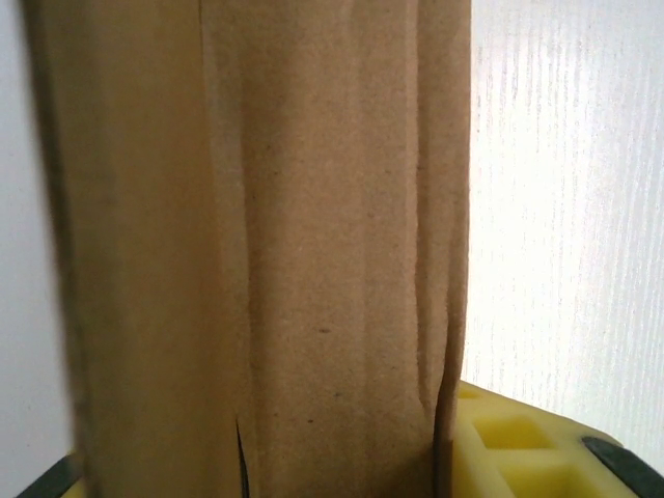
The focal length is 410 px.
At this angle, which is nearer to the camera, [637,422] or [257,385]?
[257,385]

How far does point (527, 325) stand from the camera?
0.16 m

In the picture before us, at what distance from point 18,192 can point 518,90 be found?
19.8 centimetres

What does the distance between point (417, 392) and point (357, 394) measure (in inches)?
0.41

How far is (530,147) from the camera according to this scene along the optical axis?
0.16 meters

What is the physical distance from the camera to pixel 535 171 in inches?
6.30

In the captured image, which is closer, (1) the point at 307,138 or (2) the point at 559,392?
(1) the point at 307,138

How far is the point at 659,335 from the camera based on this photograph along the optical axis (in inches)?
6.46

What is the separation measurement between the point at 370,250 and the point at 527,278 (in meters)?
0.12

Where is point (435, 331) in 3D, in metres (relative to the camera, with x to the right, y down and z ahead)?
(0.018, 0.014, 0.070)

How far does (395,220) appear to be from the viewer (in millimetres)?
68

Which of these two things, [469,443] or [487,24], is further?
[487,24]

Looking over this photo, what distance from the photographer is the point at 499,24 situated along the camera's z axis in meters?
0.15

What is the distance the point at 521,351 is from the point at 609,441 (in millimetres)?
107

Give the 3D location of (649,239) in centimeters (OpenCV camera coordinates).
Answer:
(12.9, -0.4, 16.2)

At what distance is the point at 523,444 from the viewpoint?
0.231 ft

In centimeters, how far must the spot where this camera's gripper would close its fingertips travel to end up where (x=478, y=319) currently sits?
9.0

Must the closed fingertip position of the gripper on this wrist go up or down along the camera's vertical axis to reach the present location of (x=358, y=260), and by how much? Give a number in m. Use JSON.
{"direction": "up", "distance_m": 0.033}

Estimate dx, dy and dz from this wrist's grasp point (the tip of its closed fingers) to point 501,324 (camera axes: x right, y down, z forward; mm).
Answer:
(67, -4, 70)

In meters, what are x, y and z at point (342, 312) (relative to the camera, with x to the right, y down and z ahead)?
(0.002, 0.011, 0.068)

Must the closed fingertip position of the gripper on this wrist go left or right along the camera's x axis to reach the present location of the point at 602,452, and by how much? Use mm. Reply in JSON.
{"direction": "right", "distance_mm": 38}

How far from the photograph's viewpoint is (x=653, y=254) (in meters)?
0.16

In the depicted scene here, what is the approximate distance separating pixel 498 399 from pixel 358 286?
3.6 centimetres

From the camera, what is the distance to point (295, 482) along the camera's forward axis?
0.233 ft

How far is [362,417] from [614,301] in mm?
145
